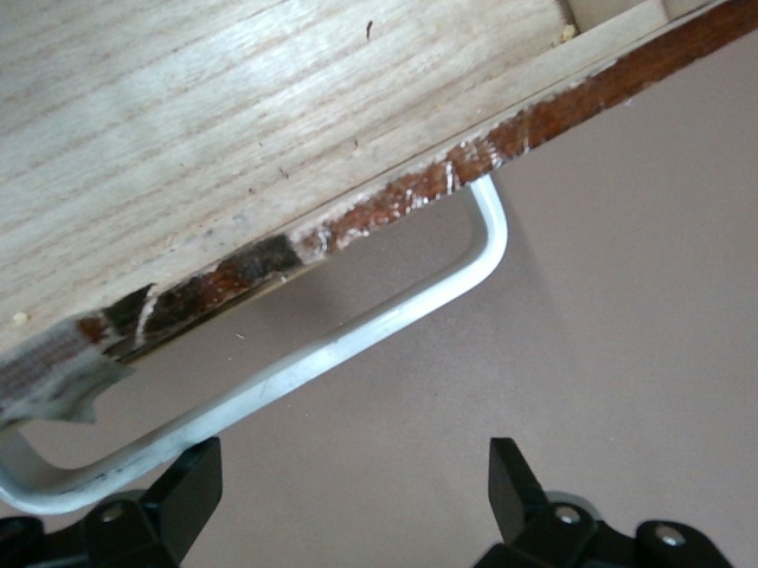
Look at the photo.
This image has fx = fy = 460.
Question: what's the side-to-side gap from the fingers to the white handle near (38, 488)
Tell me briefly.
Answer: For the white handle near (38, 488): 0.090m left.

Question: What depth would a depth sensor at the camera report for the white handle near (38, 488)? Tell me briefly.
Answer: About 0.133m.

